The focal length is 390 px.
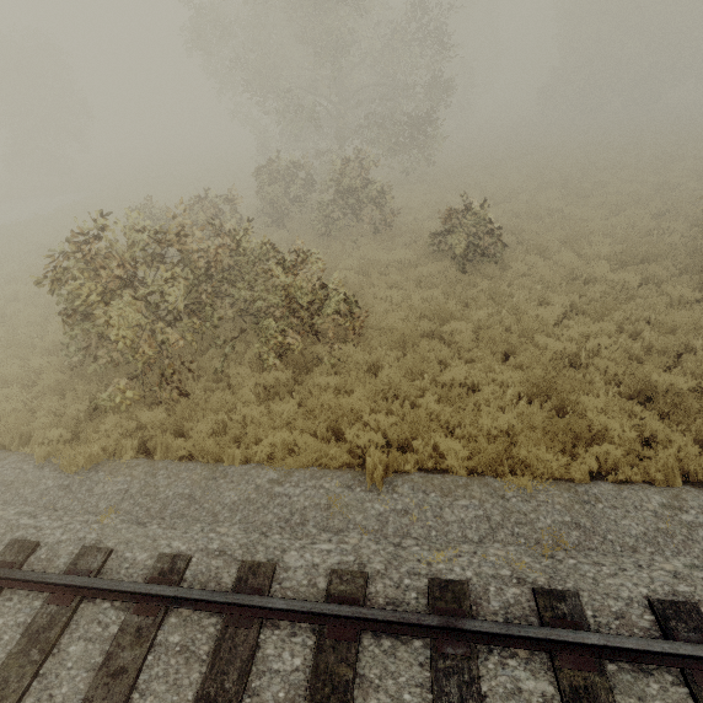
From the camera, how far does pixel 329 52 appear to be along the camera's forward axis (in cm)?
1752

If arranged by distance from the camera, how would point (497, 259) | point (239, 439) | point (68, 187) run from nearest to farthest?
point (239, 439) → point (497, 259) → point (68, 187)

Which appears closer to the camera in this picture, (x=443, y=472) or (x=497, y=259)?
(x=443, y=472)

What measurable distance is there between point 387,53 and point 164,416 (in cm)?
2122

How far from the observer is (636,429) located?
6.12m

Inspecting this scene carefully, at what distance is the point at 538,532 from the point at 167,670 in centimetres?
417

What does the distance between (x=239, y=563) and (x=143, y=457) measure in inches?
123

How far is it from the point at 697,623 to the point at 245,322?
343 inches

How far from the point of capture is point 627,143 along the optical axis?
27.1m

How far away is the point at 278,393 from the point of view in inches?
312

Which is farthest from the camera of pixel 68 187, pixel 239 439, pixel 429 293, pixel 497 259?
pixel 68 187

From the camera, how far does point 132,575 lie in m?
4.36

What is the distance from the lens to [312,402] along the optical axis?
22.6 ft

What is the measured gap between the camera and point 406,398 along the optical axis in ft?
24.8

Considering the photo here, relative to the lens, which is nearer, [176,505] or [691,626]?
[691,626]

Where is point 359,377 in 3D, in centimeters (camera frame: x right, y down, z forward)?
(13, 50, 733)

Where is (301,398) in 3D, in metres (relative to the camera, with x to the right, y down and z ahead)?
(-1.00, 0.95, 7.74)

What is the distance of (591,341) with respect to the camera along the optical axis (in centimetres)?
801

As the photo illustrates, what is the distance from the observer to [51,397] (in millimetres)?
7968

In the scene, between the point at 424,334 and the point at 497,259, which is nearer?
the point at 424,334
